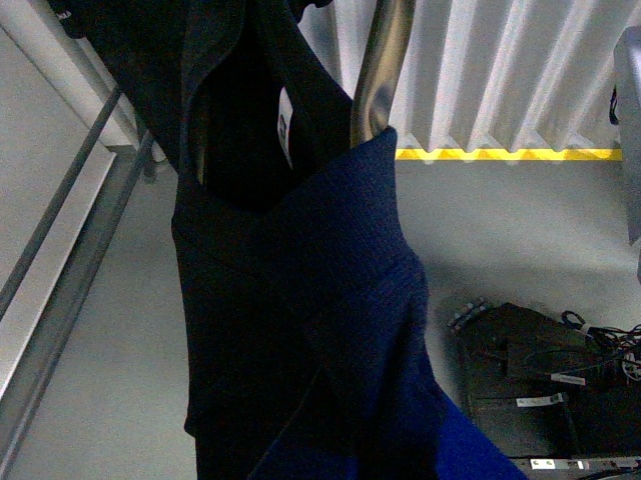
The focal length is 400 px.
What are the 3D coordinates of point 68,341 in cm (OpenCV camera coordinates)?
(-93.7, 35.7, 147.6)

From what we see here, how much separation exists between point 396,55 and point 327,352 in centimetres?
5.6

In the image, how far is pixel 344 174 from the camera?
6.2 centimetres

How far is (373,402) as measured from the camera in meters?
0.067

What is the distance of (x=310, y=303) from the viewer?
2.57 inches

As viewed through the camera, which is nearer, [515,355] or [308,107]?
[308,107]

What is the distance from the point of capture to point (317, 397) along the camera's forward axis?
0.067 m

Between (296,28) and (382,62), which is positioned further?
(296,28)

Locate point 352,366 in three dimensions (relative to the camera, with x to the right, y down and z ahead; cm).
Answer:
(0.5, 2.0, 6.5)

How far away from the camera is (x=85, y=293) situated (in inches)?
55.69

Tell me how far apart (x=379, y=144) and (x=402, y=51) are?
0.082ft

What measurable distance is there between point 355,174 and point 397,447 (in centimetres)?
4.6

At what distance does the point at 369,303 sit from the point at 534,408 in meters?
0.990

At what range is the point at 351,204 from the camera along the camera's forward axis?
62mm

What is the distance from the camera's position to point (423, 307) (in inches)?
2.73

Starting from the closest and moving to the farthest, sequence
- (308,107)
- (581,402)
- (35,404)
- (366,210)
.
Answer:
1. (366,210)
2. (308,107)
3. (581,402)
4. (35,404)

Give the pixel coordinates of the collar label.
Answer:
[285, 125]

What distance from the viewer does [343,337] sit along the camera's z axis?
0.065 meters

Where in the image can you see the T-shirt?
(271, 300)
